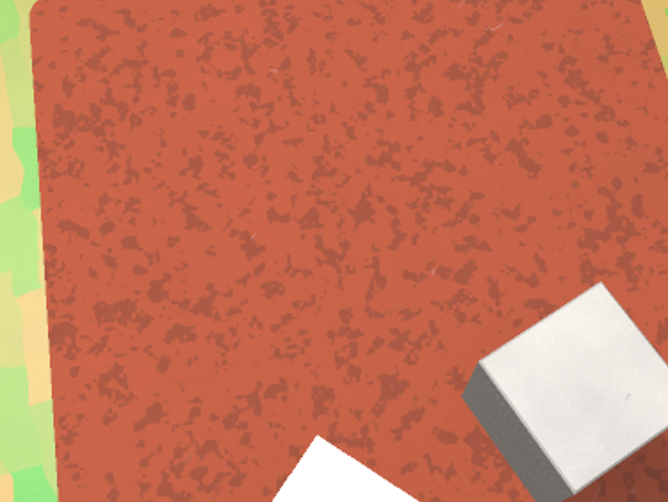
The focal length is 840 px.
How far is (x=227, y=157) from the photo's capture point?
34.1 cm

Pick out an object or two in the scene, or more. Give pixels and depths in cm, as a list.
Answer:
- cube (574, 396): 25.0 cm

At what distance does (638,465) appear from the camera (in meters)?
0.288

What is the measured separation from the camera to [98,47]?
14.32 inches

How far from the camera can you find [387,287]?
12.50 inches

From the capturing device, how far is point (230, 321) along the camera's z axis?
12.37 inches

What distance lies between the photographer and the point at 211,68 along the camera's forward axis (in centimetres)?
35.8

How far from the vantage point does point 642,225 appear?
12.77 inches

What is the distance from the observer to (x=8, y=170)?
1.132 feet
